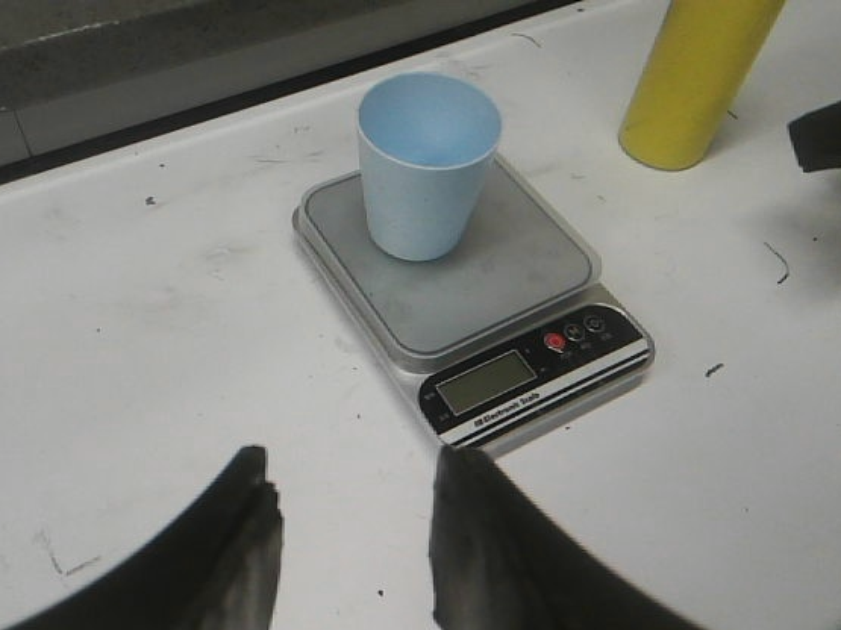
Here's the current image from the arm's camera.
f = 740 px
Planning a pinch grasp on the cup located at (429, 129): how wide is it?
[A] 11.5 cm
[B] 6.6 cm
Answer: B
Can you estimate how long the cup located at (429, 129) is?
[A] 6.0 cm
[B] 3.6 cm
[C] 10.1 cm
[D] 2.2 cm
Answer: C
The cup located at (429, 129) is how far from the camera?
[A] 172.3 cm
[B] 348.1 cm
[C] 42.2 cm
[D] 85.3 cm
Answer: C
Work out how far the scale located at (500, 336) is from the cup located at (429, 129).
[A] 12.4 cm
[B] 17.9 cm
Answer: A
